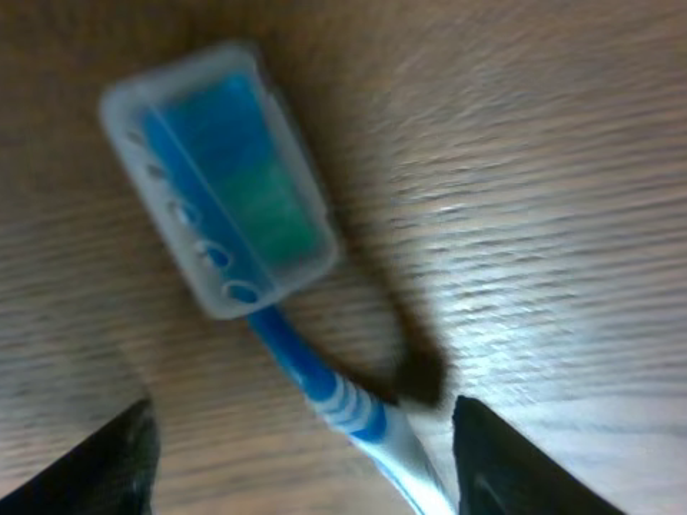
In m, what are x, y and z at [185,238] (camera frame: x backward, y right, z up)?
(-0.070, -0.025, 0.003)

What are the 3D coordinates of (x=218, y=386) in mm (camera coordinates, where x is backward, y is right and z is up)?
(-93, -26, -26)

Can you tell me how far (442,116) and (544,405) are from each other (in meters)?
0.07

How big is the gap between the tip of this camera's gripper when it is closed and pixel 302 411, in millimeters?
4

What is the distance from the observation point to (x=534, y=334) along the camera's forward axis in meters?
0.10

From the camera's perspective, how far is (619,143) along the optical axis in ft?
0.28

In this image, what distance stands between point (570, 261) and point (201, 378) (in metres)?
0.08

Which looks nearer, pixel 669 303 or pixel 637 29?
pixel 637 29

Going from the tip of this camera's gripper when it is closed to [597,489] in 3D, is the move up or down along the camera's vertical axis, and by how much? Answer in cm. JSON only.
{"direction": "down", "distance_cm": 2.2}

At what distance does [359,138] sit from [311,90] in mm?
11

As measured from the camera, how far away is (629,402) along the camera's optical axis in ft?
0.36

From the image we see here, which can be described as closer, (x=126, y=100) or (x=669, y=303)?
(x=126, y=100)

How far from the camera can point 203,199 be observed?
6.7 cm

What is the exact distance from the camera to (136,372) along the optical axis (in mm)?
89

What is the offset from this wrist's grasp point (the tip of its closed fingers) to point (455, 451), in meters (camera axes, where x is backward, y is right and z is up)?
(-0.002, 0.033, -0.005)

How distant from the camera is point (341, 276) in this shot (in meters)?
0.09

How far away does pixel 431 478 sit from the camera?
0.10 meters

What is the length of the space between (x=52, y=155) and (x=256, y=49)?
0.124 feet

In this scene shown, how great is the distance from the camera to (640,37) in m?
0.08

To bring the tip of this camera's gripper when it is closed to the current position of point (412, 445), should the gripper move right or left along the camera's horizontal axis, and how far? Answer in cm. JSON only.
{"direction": "right", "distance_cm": 2.4}

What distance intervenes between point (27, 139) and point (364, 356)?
0.07 metres

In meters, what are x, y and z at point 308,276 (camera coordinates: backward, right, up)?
(-0.077, -0.006, -0.003)

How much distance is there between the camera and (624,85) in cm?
8.2

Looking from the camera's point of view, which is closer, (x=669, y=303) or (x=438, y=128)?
(x=438, y=128)

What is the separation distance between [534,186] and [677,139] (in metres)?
0.03
